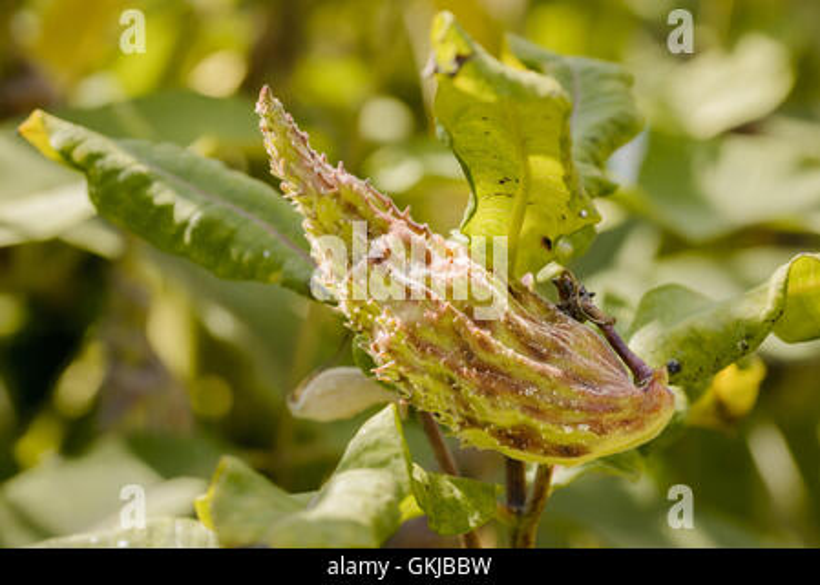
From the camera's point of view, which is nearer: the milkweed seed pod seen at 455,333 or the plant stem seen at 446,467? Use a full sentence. When the milkweed seed pod seen at 455,333 and the plant stem seen at 446,467 are compared by distance to the camera, the closer is the milkweed seed pod.
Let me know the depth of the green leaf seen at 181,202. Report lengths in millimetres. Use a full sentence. Measured from the camera, the green leaf seen at 181,202 is 297 millimetres away.
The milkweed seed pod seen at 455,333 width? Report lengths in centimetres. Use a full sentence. The breadth of the milkweed seed pod seen at 455,333 is about 2.8 centimetres.
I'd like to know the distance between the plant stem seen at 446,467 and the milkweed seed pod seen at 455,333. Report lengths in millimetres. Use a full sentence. The milkweed seed pod seen at 455,333 lies at a distance from the plant stem seen at 446,467 of about 50 millimetres.
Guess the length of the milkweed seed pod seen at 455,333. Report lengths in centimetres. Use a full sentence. The span of the milkweed seed pod seen at 455,333 along its longest direction is 8.8 centimetres.
